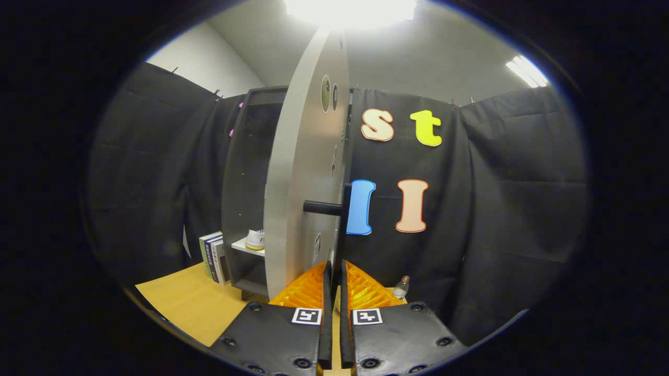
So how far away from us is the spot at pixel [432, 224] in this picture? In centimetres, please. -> About 74.1 cm from the camera.
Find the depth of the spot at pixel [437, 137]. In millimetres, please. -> That's 764 mm.
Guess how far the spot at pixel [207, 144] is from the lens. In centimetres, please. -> 91.7 cm or so.
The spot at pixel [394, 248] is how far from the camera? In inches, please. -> Depth: 29.9 in.
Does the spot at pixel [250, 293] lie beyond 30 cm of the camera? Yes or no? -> Yes
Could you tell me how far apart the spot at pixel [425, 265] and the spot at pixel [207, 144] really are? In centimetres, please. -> ~163.1 cm
